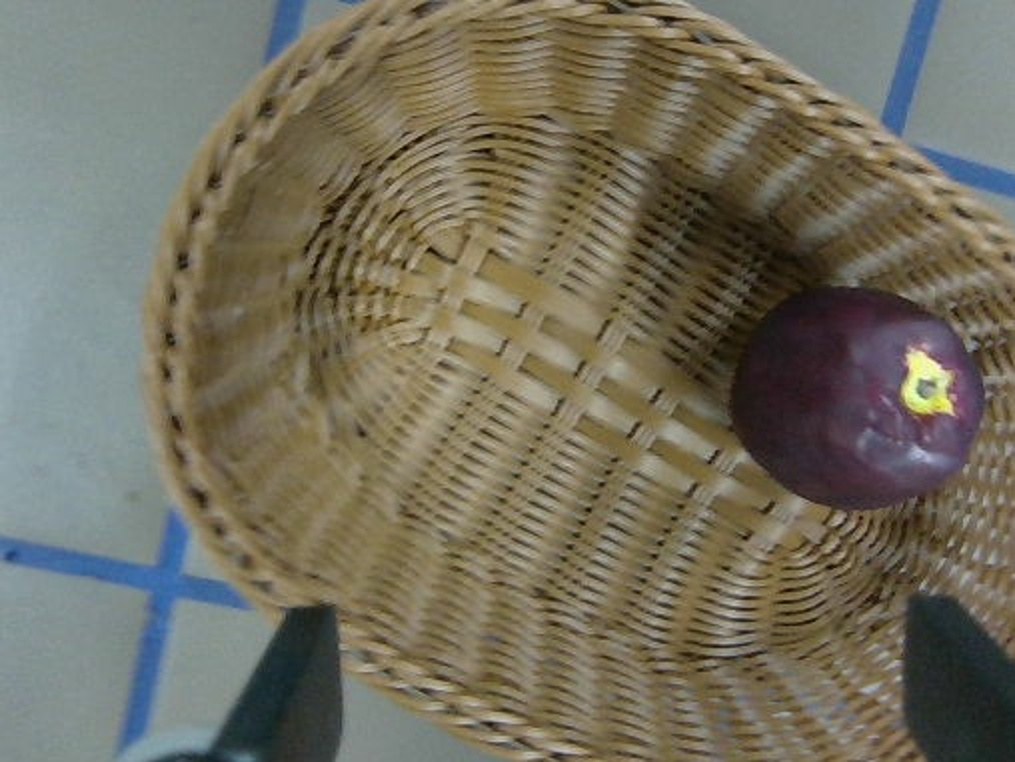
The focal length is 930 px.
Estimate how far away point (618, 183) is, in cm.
35.0
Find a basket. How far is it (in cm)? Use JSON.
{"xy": [478, 247], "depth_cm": 34.5}
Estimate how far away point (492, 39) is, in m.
0.30
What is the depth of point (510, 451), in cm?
35.7
